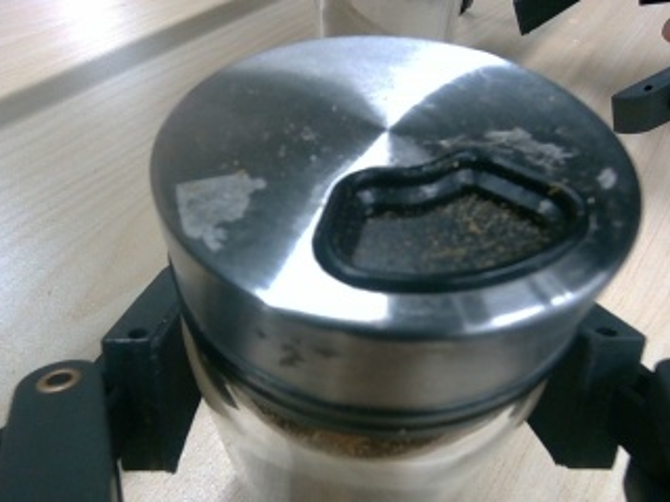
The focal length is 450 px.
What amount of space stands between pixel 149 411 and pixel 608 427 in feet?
0.243

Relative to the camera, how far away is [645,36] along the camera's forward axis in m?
0.352

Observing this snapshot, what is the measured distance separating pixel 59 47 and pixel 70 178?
0.165 metres

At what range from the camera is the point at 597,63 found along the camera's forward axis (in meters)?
0.320

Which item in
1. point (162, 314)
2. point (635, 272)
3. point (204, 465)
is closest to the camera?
point (162, 314)

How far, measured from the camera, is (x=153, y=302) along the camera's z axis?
0.256 feet

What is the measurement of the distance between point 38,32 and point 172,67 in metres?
0.129

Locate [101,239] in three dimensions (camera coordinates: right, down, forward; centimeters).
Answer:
(-11.0, -0.5, 20.7)

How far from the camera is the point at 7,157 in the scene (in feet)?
0.794

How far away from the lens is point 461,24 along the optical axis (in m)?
0.364

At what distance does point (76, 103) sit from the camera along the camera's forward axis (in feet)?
0.922

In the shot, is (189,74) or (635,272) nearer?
(635,272)

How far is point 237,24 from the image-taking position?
36.3 cm

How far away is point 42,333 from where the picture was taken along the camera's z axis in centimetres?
17.1

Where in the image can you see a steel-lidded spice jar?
(392,241)

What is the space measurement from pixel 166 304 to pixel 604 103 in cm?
30.4

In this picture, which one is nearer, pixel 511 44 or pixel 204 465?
pixel 204 465

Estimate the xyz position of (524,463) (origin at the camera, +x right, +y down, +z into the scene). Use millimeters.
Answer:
(60, 68, 147)
